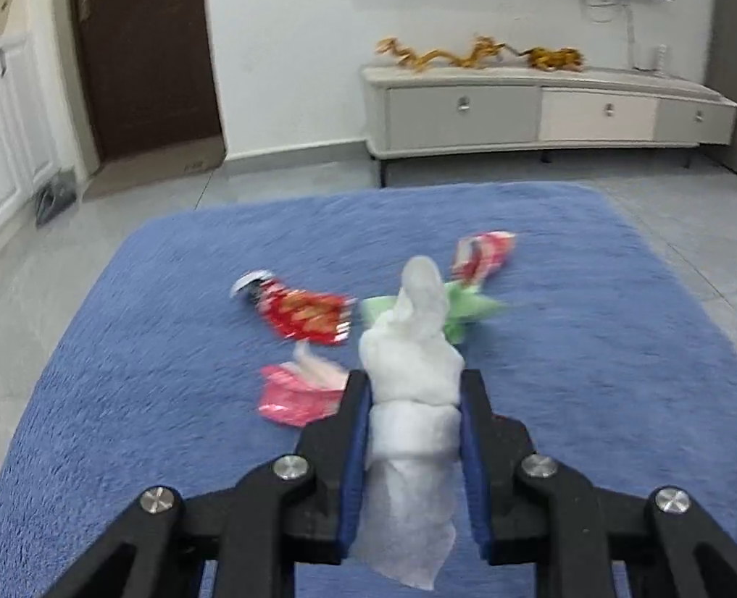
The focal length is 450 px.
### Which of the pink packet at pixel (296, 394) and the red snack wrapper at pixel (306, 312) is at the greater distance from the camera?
The farther one is the red snack wrapper.

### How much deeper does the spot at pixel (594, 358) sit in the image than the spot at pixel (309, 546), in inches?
It's 8.8 inches deeper.

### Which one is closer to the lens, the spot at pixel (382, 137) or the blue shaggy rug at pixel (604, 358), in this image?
The blue shaggy rug at pixel (604, 358), I think.

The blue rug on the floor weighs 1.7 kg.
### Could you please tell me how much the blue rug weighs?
The blue rug weighs 1.7 kg.

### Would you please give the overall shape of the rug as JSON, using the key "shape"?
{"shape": "rectangle with rounded corners"}

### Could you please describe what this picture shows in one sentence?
A black two-jawed gripper holds something white and crumpled above a blue rug with colourful wrappers scattered on it, with a low cabinet and a dark door in the background.

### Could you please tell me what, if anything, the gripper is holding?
The gripper is holding a crumpled white tissue or cloth.

